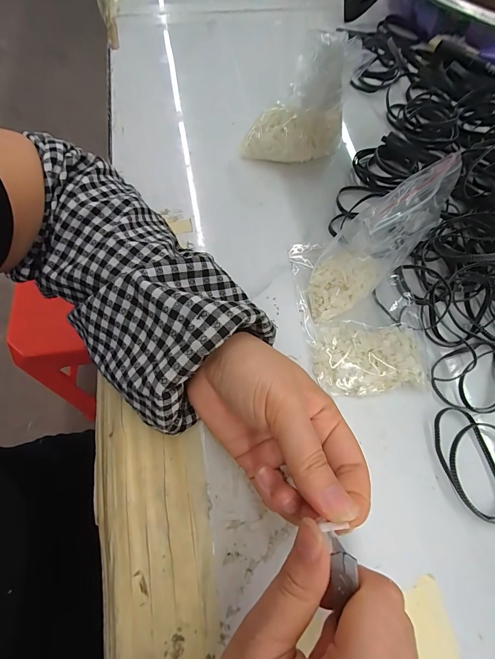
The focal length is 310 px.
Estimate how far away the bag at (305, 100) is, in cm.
29.7
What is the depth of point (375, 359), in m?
0.239
